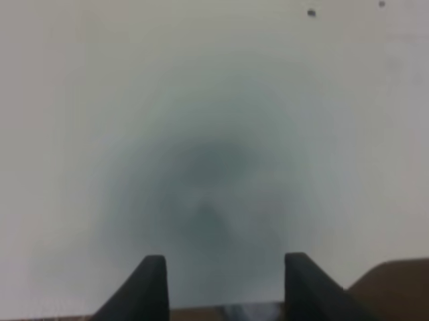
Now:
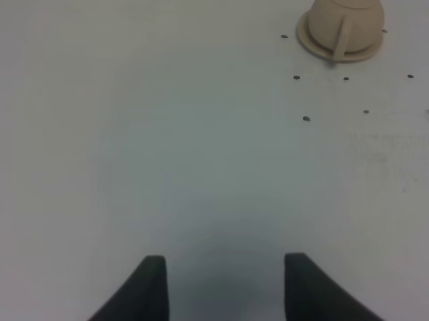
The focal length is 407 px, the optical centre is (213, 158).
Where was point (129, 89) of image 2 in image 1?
out of view
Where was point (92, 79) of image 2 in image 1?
out of view
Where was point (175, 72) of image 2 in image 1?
out of view
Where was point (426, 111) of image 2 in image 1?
out of view
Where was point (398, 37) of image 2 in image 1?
out of view
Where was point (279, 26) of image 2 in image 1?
out of view
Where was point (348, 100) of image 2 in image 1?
out of view
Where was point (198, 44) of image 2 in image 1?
out of view
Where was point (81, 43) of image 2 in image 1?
out of view
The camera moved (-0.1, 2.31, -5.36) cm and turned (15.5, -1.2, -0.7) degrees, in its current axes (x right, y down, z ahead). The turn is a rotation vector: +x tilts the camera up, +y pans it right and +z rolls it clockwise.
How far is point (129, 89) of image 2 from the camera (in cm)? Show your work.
Same point in image 1: out of view, so can't triangulate
Depth ~ 43.3 cm
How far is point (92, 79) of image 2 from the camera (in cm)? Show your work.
Same point in image 1: out of view, so can't triangulate
Depth ~ 44.3 cm
